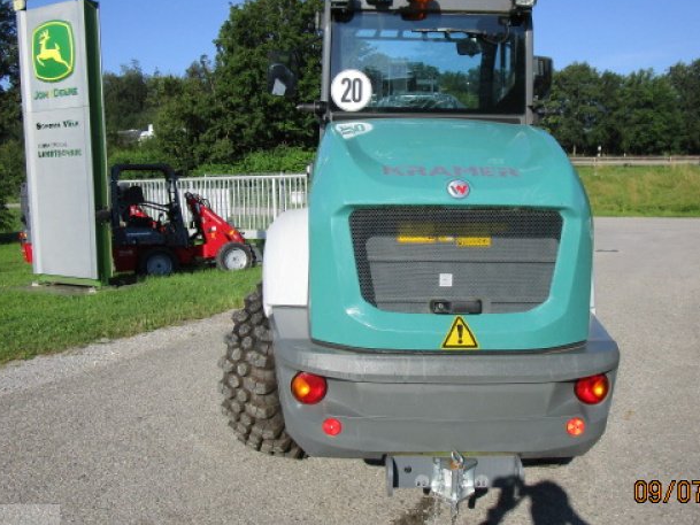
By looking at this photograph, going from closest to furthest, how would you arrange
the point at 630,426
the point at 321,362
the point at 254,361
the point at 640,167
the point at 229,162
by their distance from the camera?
the point at 321,362
the point at 254,361
the point at 630,426
the point at 229,162
the point at 640,167

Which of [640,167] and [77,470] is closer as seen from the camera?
[77,470]

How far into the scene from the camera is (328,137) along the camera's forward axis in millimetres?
4011

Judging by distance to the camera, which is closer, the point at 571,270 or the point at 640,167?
the point at 571,270

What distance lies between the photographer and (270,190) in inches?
743

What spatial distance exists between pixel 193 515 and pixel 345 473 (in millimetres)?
924

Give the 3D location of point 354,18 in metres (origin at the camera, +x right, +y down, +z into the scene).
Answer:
(0.03, -1.60, 4.69)

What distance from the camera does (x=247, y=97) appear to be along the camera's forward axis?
3283cm

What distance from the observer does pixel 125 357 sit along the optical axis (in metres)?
6.90

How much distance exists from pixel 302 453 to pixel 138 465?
3.23 feet

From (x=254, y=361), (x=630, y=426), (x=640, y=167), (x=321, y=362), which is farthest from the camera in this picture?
(x=640, y=167)

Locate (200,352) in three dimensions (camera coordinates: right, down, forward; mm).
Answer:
(-1448, 868, 7080)

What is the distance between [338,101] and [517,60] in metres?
1.21

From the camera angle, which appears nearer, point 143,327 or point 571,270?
point 571,270

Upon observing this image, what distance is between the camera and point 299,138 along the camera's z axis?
111 ft

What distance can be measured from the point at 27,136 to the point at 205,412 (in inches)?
301

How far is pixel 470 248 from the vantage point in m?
3.36

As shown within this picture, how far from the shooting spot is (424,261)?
3344 millimetres

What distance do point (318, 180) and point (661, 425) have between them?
127 inches

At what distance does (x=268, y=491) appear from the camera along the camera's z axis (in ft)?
13.2

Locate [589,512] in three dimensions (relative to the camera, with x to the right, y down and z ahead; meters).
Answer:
(1.26, 1.32, 3.79)

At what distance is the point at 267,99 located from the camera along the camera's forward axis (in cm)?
3255

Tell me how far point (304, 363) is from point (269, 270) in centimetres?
72
